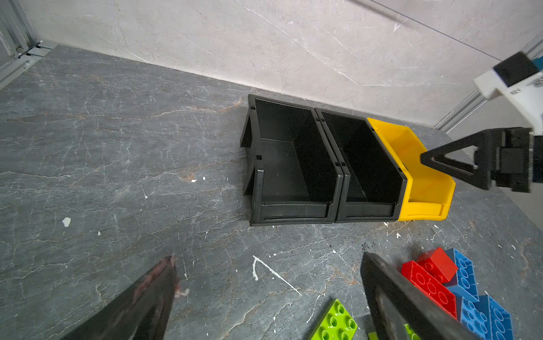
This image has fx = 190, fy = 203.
If the photo were cut vertically halfway between the green brick at (338, 326) and the blue brick at (472, 318), would the green brick at (338, 326) be on the right or left piece?
Left
If a pointer landed on the green brick at (338, 326) when it was meant for the blue lego at (462, 285), which direction would correct it, right or left?
Right
If a plan requires the blue lego at (462, 285) to be left of the gripper in the camera view, is that requirement met?
No
